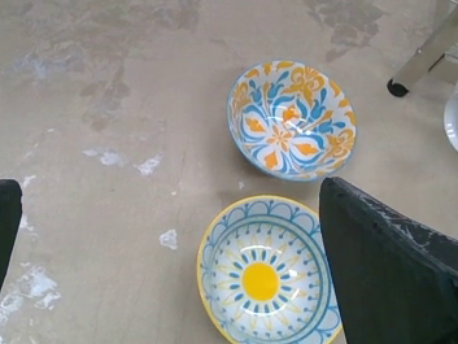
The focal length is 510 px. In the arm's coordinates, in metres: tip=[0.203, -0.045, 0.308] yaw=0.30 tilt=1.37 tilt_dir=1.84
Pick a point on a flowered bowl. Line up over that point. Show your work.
Flowered bowl: at (266, 294)
Where the gripper would land: (128, 323)
Error right in the picture ≈ 0.112 m
Error up in the picture ≈ 0.024 m
Picture right, in the arm's axes = (cos(yaw), sin(yaw)) = (cos(0.30), sin(0.30)) = (0.955, 0.296)
Picture up, in the arm's axes = (-sin(yaw), cos(yaw)) = (-0.296, 0.955)
Move = error right * picture right + error up * picture up = 0.112 * (0.955, 0.296) + 0.024 * (-0.296, 0.955) = (0.100, 0.056) m
Target = tip + move = (0.203, -0.045) + (0.100, 0.056) = (0.303, 0.011) m
Length of the move = sqrt(0.100^2 + 0.056^2) = 0.115 m
Already lined up (within 0.02 m)? 0.115 >= 0.02, so no
